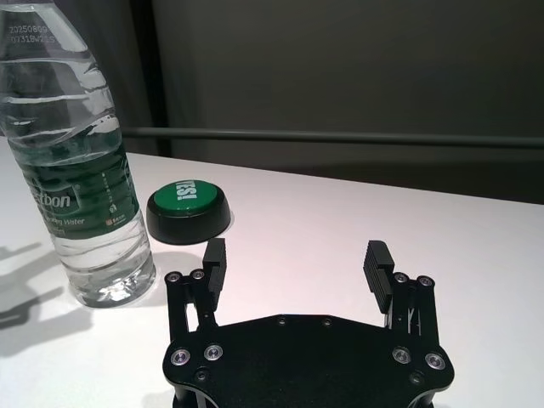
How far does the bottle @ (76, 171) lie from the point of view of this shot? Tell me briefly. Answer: 0.199 m, roughly.
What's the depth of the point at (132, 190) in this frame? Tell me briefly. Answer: I'd say 0.237 m.
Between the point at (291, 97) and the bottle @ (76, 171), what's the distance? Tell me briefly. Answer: approx 0.766 m
